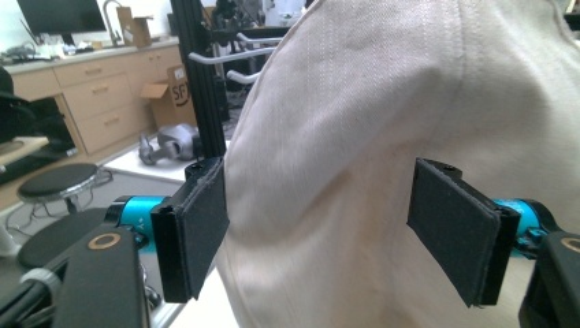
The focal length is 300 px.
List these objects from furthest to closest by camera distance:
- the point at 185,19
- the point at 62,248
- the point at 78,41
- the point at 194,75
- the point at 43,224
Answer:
the point at 78,41 → the point at 43,224 → the point at 194,75 → the point at 185,19 → the point at 62,248

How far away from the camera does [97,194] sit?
6.685 feet

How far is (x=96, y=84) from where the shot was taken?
239.1 cm

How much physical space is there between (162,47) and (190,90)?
2.104 meters

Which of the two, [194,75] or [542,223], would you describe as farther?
[194,75]

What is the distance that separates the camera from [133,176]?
7.337 ft

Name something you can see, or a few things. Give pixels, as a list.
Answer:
- cloth [356,171]

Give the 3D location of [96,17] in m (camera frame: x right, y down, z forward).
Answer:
(-1.749, -1.325, 2.667)

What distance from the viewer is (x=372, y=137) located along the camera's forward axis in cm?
13.3

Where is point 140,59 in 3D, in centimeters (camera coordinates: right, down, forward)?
(-137.8, -95.8, 272.9)

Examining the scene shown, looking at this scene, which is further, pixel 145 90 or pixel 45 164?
pixel 145 90

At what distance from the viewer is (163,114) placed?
275.4cm

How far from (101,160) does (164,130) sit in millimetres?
655

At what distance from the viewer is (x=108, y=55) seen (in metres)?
2.464

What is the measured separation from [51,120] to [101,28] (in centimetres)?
109.3

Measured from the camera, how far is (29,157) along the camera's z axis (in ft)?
6.829

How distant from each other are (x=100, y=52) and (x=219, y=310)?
2.686 meters

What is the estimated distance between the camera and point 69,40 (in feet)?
8.096
